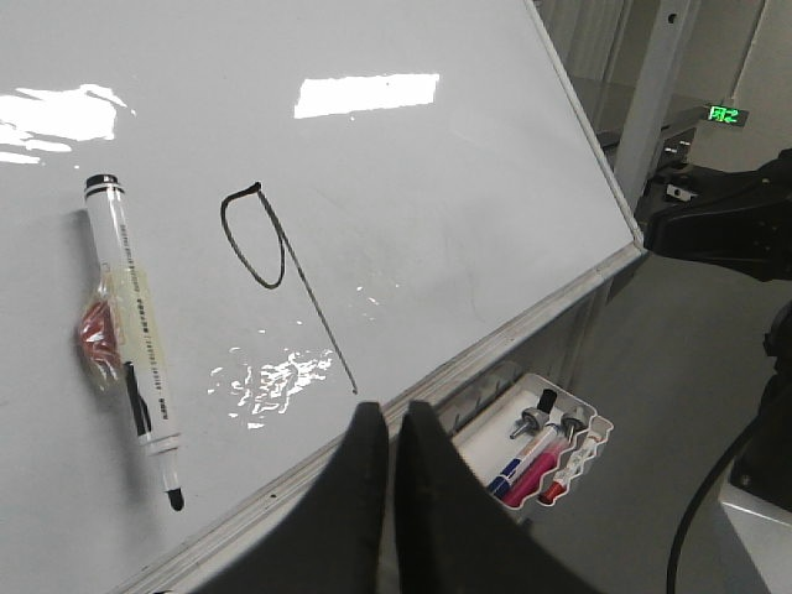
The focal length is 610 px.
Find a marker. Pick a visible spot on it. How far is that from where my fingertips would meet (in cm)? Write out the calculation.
Where the fingertips would meet: at (394, 445), depth ≈ 11.6 cm
Marker: at (136, 340), depth ≈ 24.0 cm
Ahead = object depth - fingertip depth = 24.0 - 11.6 = 12.4 cm
Right of the fingertips ≈ -10.1 cm
Down from the fingertips ≈ -0.6 cm
Straight-line distance = sqrt(ahead^2 + right^2 + down^2) = sqrt(12.4^2 + (-10.1)^2 + (-0.6)^2) = 16.0 cm
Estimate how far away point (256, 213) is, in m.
0.335
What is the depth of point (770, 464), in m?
0.466
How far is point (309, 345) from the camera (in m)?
0.333
